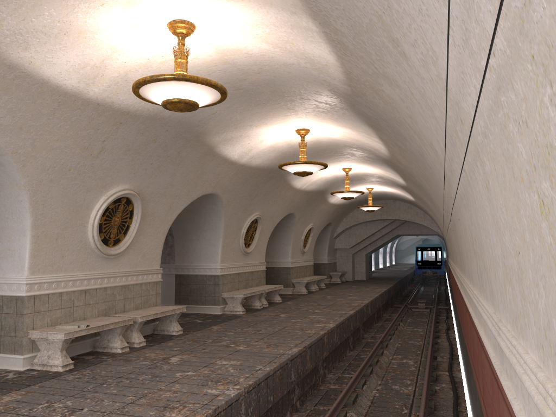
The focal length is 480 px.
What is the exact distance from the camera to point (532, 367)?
4.45 feet

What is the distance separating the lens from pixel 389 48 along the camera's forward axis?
3.05 metres

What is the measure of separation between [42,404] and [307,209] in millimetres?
13273

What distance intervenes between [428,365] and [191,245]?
6310mm

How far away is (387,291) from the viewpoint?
785 inches

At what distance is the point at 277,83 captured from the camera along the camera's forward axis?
7001 mm

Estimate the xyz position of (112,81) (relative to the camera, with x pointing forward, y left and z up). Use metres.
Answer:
(6.03, 2.07, 1.60)

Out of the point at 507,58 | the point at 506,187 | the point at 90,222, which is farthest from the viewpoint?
the point at 90,222

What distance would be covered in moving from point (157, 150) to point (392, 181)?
9.27 m

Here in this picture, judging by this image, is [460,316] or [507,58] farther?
[460,316]

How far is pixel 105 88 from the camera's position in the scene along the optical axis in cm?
610

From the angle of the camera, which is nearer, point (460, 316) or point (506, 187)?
point (506, 187)

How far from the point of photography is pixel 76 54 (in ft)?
17.4

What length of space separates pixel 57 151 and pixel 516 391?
6127 millimetres

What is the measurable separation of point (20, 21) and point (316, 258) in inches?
786

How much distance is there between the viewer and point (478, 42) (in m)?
1.22

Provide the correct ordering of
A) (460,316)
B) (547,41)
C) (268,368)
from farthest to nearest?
(460,316), (268,368), (547,41)

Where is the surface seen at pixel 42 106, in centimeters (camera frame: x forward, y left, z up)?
(569, 279, 121)

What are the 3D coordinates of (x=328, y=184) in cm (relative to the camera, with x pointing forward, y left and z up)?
(1630, -170, 82)

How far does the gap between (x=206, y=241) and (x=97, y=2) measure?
26.7 ft

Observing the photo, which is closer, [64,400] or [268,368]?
[64,400]

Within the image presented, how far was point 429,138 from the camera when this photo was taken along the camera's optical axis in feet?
13.5

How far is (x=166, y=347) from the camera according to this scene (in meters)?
7.84
